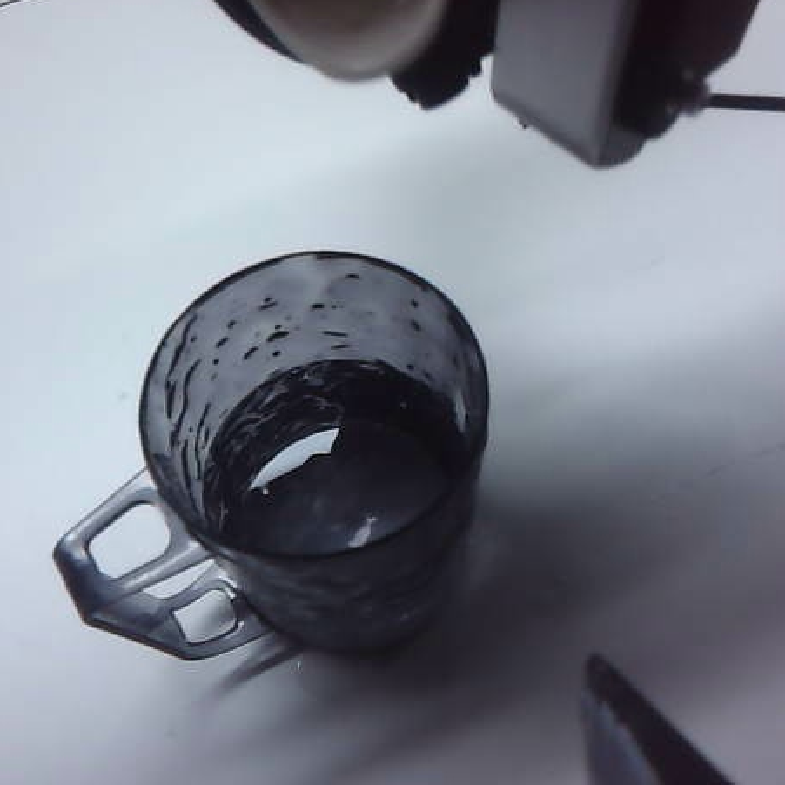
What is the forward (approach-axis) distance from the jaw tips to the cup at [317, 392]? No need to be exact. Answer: Approx. 14 centimetres.
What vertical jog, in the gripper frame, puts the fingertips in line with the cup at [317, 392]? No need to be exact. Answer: 4 centimetres down.
